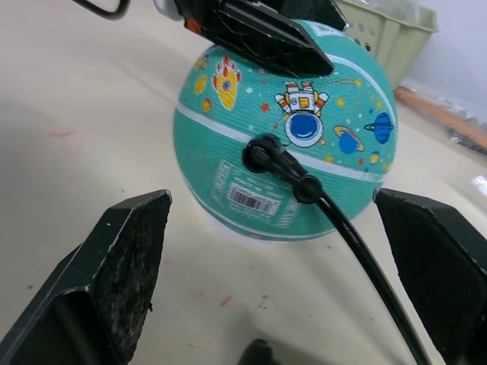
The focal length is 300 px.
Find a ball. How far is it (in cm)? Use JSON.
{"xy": [335, 121], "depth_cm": 17.2}
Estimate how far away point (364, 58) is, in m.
0.184
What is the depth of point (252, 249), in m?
0.263
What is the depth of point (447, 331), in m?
0.066
